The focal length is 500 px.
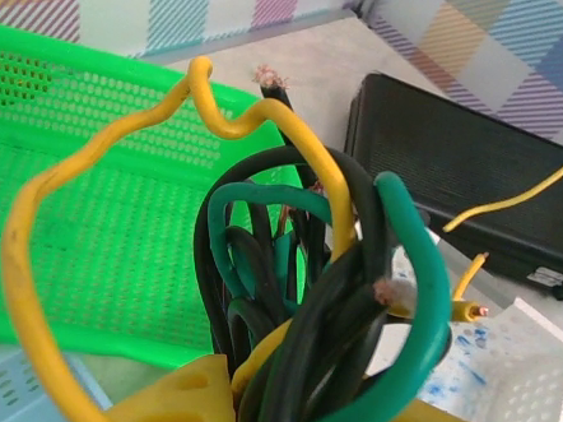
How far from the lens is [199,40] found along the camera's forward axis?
675mm

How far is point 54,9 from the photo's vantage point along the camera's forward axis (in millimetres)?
498

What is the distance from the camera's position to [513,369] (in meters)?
0.458

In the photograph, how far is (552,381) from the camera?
1.355 feet

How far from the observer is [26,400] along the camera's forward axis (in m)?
0.334

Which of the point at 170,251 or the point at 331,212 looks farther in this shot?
the point at 170,251

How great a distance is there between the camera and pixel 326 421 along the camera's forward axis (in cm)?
6.3

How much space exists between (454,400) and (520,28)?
1.790ft

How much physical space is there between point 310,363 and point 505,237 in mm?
493

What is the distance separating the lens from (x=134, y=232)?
447 millimetres

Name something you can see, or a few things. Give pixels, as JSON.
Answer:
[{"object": "cables", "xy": [317, 335]}]

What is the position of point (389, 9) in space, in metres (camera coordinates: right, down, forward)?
(0.185, -0.346, 0.856)

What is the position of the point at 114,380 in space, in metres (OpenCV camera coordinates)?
(-0.125, 0.127, 0.371)

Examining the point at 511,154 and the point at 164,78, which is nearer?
the point at 164,78

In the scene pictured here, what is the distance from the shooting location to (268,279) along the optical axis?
9.4 centimetres

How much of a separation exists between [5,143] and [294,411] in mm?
482

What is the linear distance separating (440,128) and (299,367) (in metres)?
0.561
